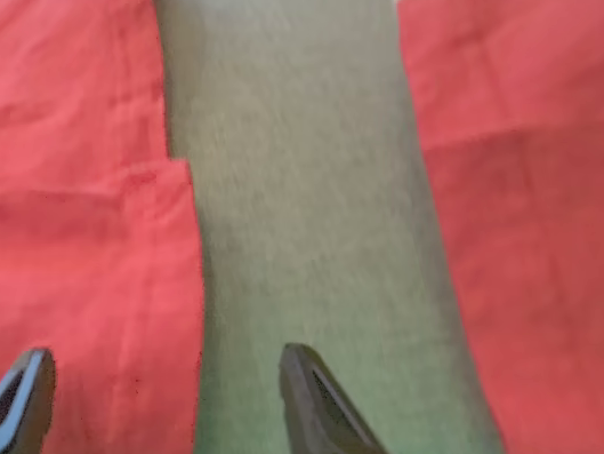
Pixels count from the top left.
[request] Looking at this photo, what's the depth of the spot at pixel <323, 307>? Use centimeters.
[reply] approximately 14.5 centimeters
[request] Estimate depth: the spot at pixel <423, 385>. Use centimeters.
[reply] approximately 13.4 centimeters
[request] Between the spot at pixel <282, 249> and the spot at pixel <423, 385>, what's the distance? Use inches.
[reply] approximately 1.9 inches
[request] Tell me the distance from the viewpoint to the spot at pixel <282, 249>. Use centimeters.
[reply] approximately 15.6 centimeters
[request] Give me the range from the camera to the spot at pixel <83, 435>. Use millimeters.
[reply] approximately 109 millimeters
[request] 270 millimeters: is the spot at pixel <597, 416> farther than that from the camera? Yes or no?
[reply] no
